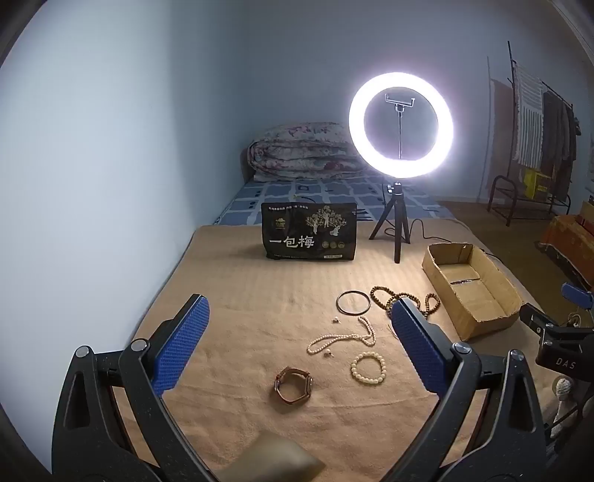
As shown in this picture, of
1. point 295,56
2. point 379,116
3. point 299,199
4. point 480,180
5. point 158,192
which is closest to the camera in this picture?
point 379,116

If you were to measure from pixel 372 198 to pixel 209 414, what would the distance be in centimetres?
100.7

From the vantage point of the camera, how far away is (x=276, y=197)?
106.2cm

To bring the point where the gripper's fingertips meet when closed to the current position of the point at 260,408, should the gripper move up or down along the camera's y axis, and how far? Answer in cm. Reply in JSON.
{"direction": "down", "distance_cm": 21.8}

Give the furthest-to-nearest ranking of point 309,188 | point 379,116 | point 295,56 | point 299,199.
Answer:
point 295,56 → point 309,188 → point 299,199 → point 379,116

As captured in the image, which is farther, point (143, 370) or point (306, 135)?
point (306, 135)

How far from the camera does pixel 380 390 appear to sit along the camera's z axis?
26.9 cm

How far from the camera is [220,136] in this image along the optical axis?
0.910 metres

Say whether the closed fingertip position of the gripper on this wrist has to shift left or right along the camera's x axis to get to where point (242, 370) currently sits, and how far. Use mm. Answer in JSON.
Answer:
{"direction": "left", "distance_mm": 90}

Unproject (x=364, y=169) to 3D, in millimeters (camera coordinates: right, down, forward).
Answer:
(399, -388, 1290)

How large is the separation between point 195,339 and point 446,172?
2247 millimetres

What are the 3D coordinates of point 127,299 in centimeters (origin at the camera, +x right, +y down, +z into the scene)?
(-35.5, 13.6, 36.5)

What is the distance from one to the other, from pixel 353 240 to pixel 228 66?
1067 millimetres

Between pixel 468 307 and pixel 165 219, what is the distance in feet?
2.513

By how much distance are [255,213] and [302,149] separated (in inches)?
21.06

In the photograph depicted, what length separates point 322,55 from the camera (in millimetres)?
1304

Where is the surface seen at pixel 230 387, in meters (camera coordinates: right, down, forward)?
(-0.104, 0.238, 0.286)

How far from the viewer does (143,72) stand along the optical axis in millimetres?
347

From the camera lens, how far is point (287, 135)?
46.50 inches

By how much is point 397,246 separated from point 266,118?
4.691 feet

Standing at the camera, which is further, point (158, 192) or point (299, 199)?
point (299, 199)

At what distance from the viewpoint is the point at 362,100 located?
1.448 ft

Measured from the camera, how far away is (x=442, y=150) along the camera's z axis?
0.450 m

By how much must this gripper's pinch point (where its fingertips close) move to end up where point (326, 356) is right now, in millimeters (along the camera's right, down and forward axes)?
(48, 168, 206)

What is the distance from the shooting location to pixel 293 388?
289 mm

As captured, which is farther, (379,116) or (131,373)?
(379,116)

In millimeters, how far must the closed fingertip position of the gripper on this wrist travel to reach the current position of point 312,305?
334
